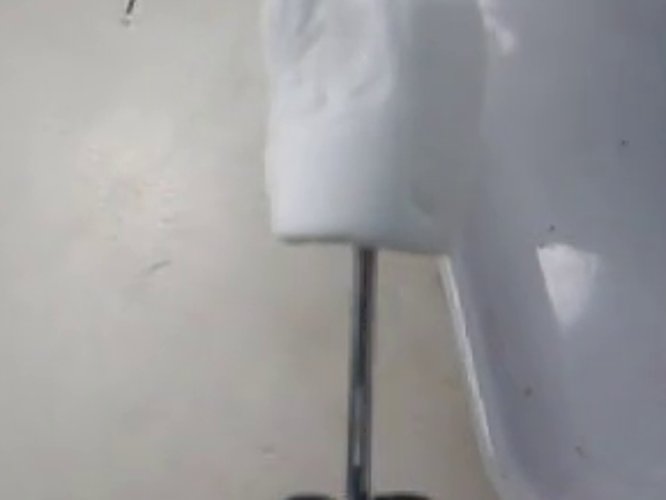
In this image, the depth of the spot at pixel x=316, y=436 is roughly 27cm.
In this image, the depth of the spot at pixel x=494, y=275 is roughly 25cm.
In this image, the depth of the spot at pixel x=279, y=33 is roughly 10cm.
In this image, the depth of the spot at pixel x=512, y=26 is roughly 27cm.
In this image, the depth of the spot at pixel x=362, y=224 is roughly 10cm.
